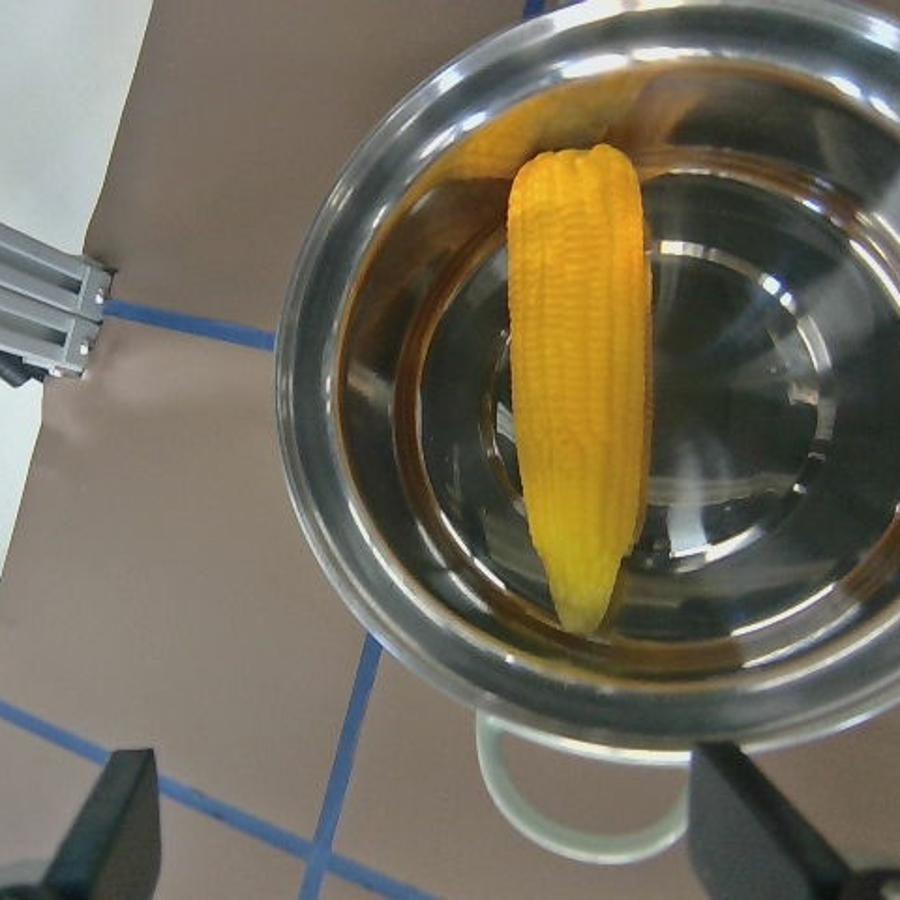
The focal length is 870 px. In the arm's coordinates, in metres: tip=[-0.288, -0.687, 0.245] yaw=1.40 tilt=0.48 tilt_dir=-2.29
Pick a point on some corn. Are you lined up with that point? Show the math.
Corn: pixel (578, 263)
Spot straight below the gripper: (544, 684)
Gap right in the picture ≈ 0.012 m
Gap up in the picture ≈ 0.143 m
Picture right, in the arm's axes = (cos(yaw), sin(yaw)) = (cos(1.40), sin(1.40)) = (0.170, 0.985)
Picture up, in the arm's axes = (-sin(yaw), cos(yaw)) = (-0.985, 0.170)
Move = gap right × picture right + gap up × picture up = 0.012 × (0.170, 0.985) + 0.143 × (-0.985, 0.170) = (-0.139, 0.036) m
Target = tip + move = (-0.288, -0.687) + (-0.139, 0.036) = (-0.427, -0.651) m
Distance to move = √((-0.139)² + 0.036²) = 0.144 m
Lined up (within 0.02 m)? 0.144 ≥ 0.02, so no
